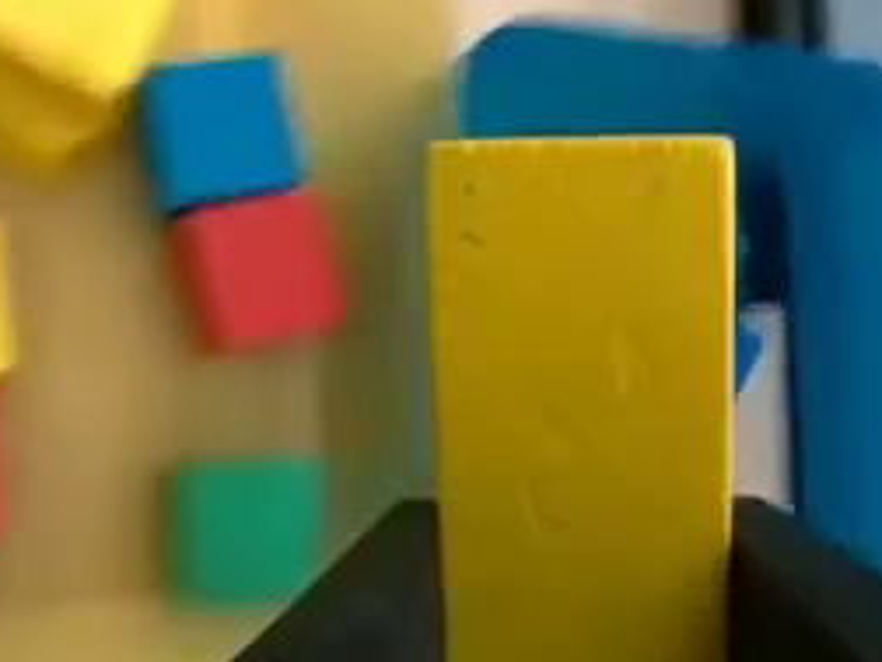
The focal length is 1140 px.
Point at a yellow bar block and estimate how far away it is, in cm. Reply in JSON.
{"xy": [579, 225], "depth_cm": 9.1}
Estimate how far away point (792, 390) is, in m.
0.318
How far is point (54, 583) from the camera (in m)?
0.249
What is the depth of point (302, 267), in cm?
24.4
